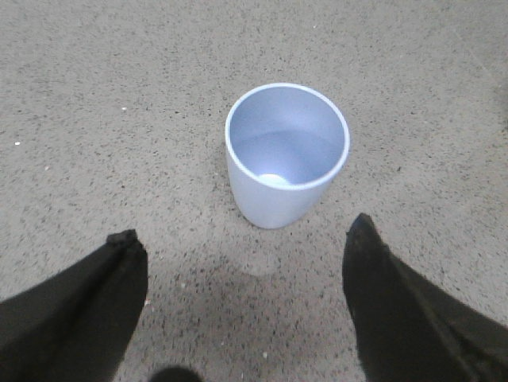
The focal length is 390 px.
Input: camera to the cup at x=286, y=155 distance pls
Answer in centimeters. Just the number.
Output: 32.4
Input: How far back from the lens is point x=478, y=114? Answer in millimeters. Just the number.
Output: 397
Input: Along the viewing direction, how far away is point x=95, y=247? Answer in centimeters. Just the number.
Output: 30.6
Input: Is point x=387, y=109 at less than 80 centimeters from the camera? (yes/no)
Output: Yes.
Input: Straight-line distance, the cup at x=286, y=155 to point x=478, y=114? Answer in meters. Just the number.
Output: 0.219
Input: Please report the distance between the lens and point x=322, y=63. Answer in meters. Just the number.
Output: 0.416
